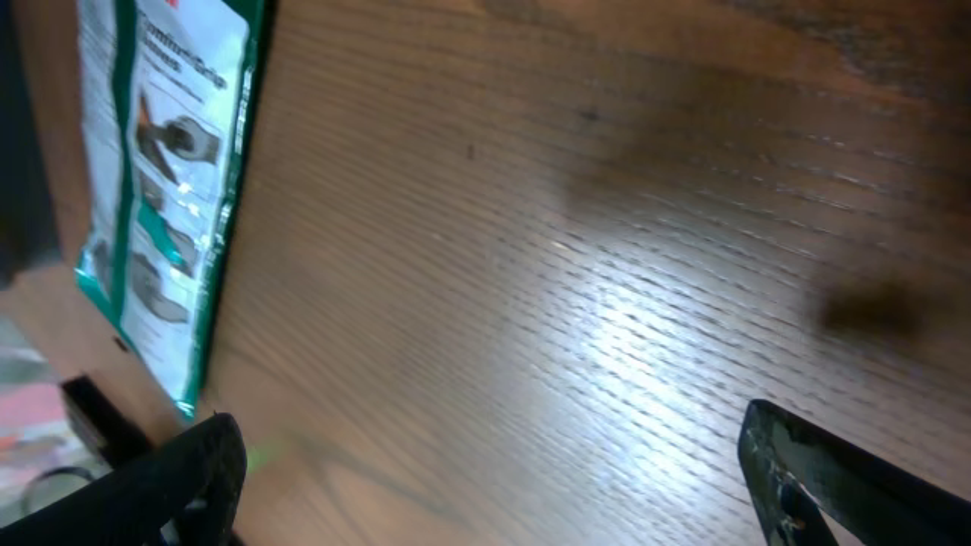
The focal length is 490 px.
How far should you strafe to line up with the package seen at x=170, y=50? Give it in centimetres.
12 centimeters to the left.
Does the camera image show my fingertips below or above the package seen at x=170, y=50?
Below.
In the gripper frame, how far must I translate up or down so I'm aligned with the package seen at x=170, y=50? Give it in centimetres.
7 centimeters up.
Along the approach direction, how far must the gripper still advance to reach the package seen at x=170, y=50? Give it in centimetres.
14 centimeters.
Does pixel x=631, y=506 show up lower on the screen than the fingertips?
Yes.
